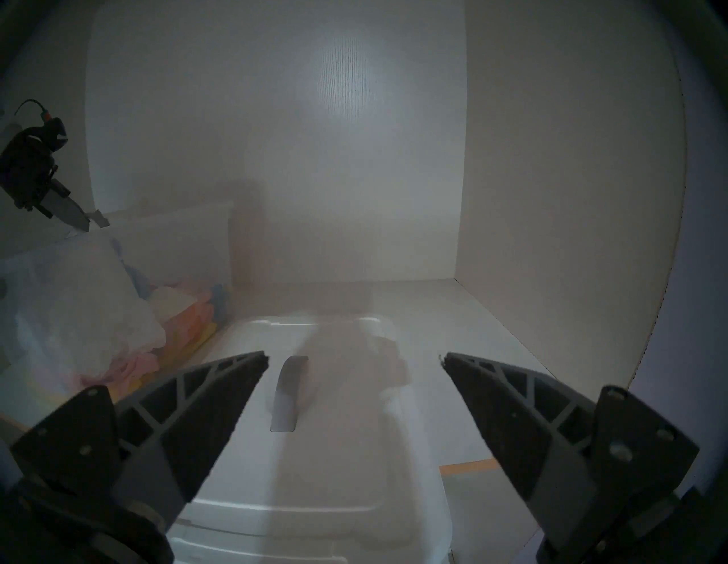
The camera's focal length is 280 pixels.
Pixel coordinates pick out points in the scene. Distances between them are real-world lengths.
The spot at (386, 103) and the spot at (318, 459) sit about 671mm from each other.
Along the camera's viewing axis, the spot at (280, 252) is 701mm out.
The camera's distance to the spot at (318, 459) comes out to 248mm.
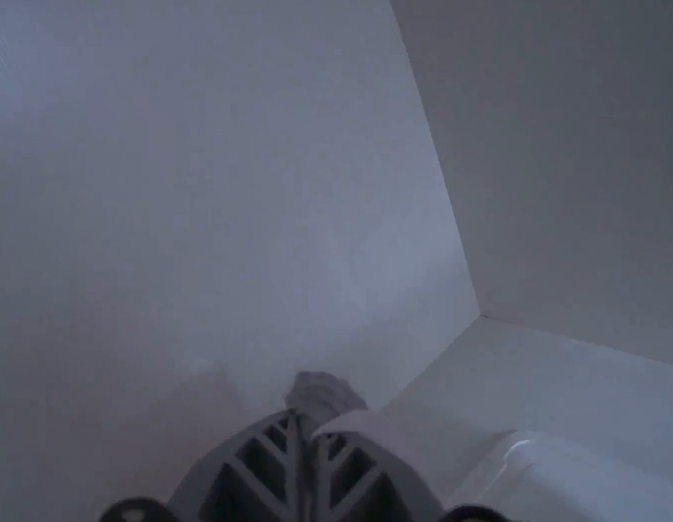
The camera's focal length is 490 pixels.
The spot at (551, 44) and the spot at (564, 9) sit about 46mm from each other.
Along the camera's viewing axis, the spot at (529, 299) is 837mm out.
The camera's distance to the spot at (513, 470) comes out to 614mm.
